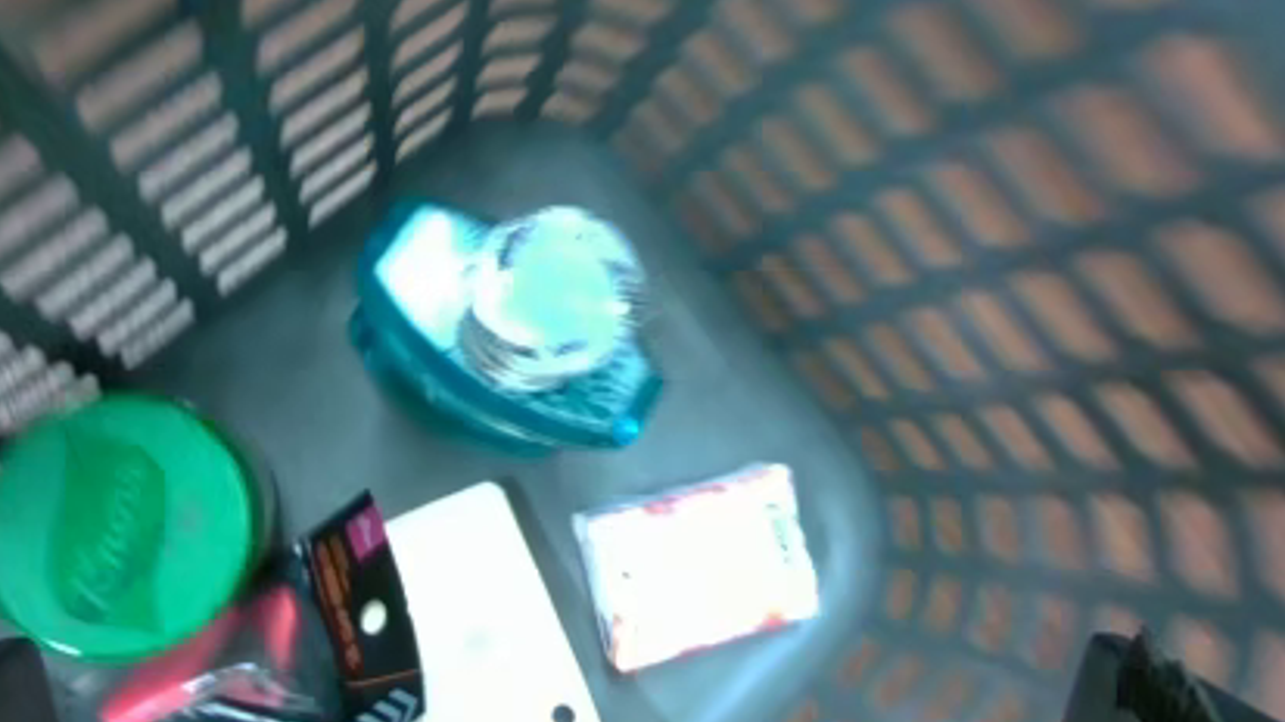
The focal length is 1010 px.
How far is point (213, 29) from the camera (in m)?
0.19
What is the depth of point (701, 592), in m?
0.33
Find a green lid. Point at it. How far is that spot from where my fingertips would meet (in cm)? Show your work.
Where the fingertips would meet: pixel (554, 693), depth ≈ 9.5 cm
Green lid: pixel (116, 515), depth ≈ 25.0 cm
Forward = object depth − fingertip depth = 25.0 − 9.5 = 15.5 cm
Right of the fingertips ≈ -11.0 cm
Down from the fingertips ≈ 1.1 cm
Distance = √(forward² + right² + down²) = √(15.5² + (-11.0)² + 1.1²) = 19.0 cm
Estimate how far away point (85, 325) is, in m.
0.27
